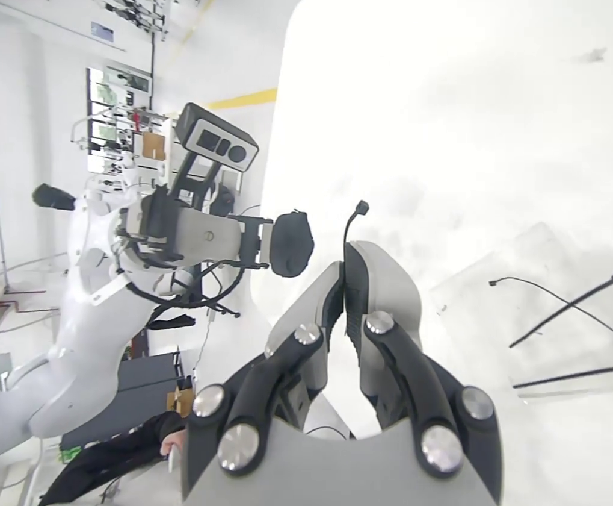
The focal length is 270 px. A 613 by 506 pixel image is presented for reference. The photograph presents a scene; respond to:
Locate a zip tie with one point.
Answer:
[363, 206]

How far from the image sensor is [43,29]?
194.70 inches

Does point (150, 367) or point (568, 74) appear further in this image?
point (150, 367)

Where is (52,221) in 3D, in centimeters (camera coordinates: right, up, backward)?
(-403.1, 50.2, -503.3)

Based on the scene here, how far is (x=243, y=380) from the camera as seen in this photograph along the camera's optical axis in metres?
0.08

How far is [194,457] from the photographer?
66 mm

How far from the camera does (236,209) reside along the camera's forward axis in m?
3.01

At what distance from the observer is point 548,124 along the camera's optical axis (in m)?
0.17

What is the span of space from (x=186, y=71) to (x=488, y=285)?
20.393 ft

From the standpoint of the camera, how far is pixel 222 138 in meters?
0.28

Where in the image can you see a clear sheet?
(479, 320)

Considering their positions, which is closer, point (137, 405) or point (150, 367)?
point (137, 405)

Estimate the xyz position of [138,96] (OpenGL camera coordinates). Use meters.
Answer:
(-3.127, 2.994, -5.733)

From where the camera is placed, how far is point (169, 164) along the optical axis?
2.57 metres

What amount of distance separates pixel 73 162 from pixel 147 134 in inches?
156.70

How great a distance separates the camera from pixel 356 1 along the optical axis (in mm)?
370

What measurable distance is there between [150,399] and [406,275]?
205.73 inches

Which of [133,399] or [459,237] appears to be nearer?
[459,237]

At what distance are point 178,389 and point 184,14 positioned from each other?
242.39 inches
